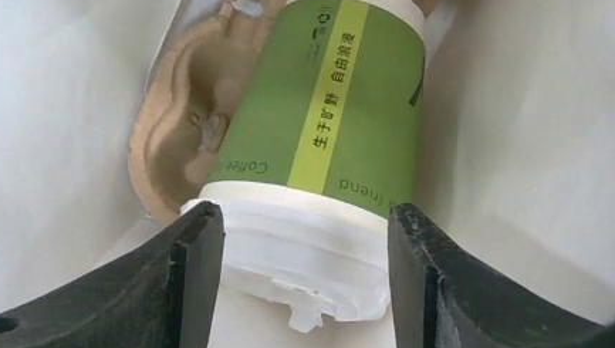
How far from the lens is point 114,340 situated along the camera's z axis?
77mm

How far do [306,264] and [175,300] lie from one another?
0.075m

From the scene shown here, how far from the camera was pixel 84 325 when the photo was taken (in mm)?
75

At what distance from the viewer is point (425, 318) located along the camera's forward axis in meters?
0.095

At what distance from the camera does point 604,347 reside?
41mm

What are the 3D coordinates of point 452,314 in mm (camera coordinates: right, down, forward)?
(19, 18, 80)

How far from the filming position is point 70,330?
0.237 feet

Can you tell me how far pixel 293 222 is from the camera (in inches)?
6.75

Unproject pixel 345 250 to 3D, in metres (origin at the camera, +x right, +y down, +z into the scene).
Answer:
(0.011, 0.022, 0.177)

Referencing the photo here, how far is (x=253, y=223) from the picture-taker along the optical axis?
0.173m

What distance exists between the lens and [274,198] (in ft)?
0.559
